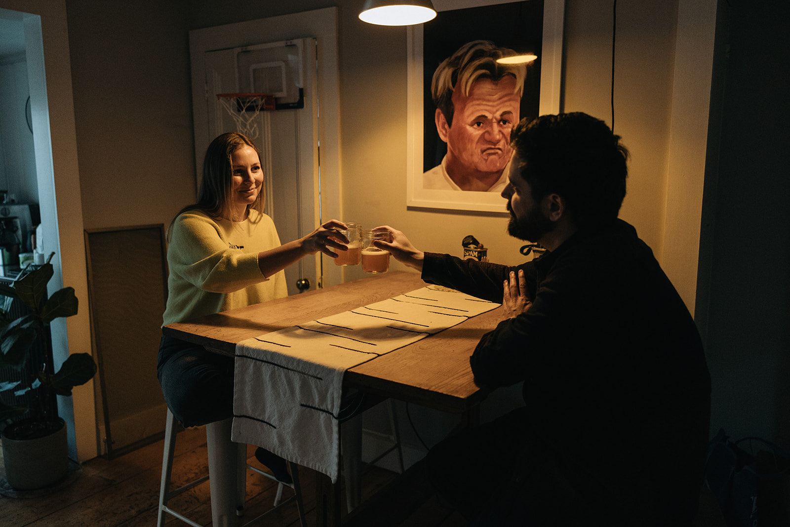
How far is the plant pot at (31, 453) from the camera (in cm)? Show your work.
Endpoints: (31, 418), (31, 489)
True size: about 31.9 cm
Size in pixels = 489 - 418 = 71 px
Focal length: about 550 px
Distance = focal length * true size / size in pixels = 550 * 31.9 / 71 = 247.1 cm
